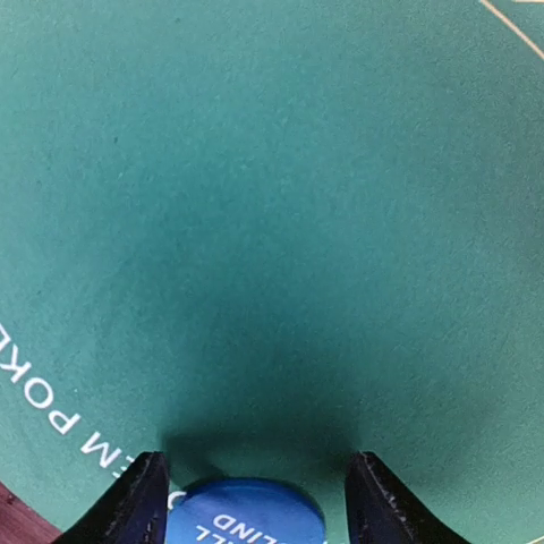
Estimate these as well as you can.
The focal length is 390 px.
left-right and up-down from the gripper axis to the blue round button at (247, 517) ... left: 0.002 m and down: 0.017 m
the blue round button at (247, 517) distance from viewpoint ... 0.095 m
